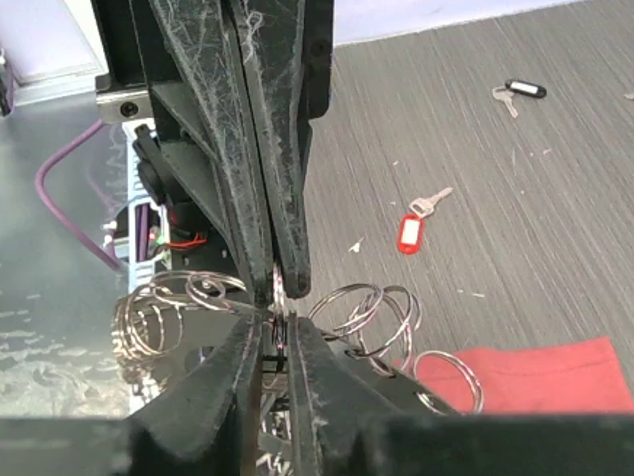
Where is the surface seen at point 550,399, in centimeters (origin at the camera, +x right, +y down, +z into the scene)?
(19.3, 13.4, 47.8)

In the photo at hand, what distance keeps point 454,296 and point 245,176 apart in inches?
17.48

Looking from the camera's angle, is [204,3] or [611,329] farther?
[611,329]

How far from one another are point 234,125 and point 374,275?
44.2 cm

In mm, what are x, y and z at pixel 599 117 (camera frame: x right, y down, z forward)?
(322, -137, 673)

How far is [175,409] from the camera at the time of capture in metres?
0.082

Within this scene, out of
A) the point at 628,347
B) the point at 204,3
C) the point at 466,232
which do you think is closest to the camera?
the point at 204,3

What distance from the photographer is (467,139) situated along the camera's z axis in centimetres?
66.7

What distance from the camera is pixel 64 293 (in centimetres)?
57.5

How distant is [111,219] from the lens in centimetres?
62.8

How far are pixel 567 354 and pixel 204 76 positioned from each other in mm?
467

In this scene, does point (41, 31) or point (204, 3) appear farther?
point (41, 31)

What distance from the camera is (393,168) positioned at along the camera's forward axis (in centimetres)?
64.7

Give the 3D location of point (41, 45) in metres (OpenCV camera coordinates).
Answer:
(-0.365, -0.255, 0.740)

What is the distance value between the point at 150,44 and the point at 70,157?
23.01 inches

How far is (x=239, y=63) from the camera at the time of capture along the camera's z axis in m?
0.140

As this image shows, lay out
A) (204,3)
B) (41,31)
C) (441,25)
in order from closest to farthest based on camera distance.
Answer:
(204,3) < (41,31) < (441,25)

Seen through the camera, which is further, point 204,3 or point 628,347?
point 628,347

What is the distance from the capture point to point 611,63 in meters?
0.724

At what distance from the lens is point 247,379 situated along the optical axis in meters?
0.100

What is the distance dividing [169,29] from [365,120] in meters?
0.573

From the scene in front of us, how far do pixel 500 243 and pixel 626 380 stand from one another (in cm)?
16.5

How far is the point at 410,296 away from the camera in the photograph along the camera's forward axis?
54.3 centimetres
